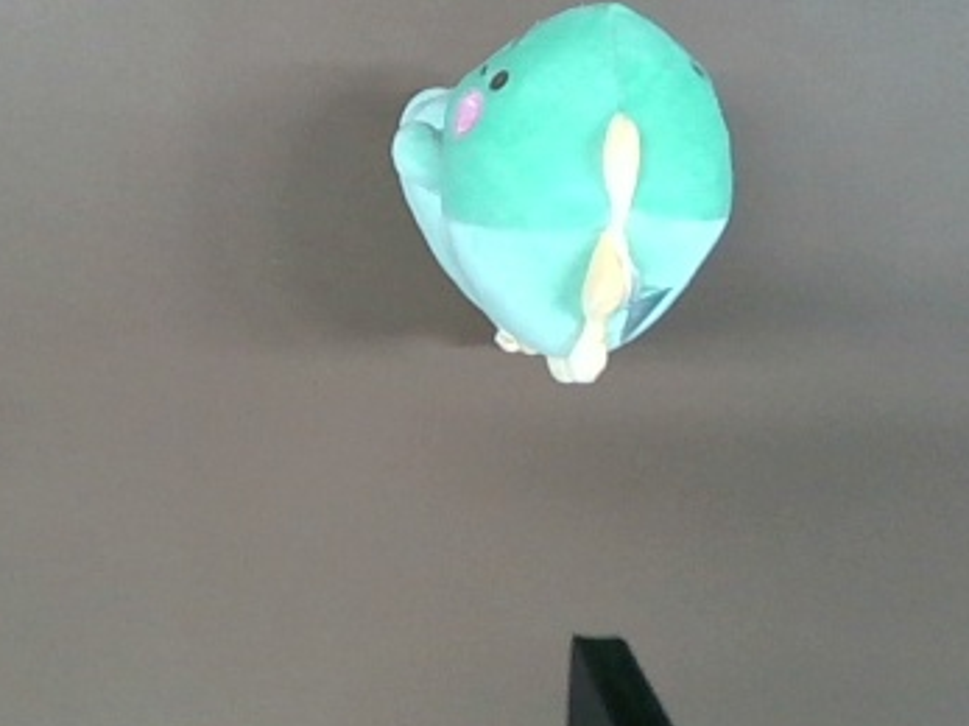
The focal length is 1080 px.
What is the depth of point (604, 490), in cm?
55.8
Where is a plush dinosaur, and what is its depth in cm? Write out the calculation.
Pixel: (579, 182)
Edge pixels: (493, 57), (669, 305)
Span in pixels = √((669 - 493)² + (305 - 57)²) = 304 px
Physical span ≈ 10.5 cm
Distance from the camera = focal length × physical span / span in pixels = 1080 × 10.5 / 304 = 37.3 cm
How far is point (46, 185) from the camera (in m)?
0.534
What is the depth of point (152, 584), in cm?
57.1
